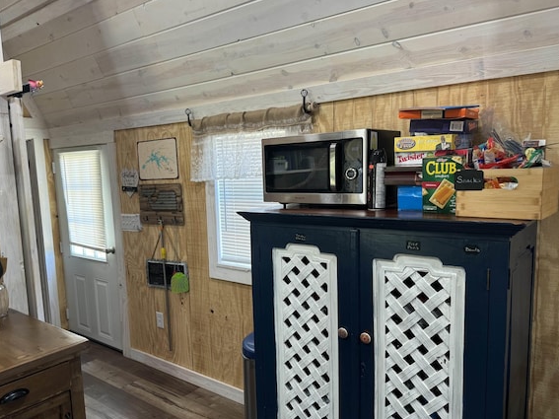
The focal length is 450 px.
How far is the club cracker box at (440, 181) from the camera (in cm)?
165.9
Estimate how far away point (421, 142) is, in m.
1.785
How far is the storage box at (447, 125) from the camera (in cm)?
184.8
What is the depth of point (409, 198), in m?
1.788
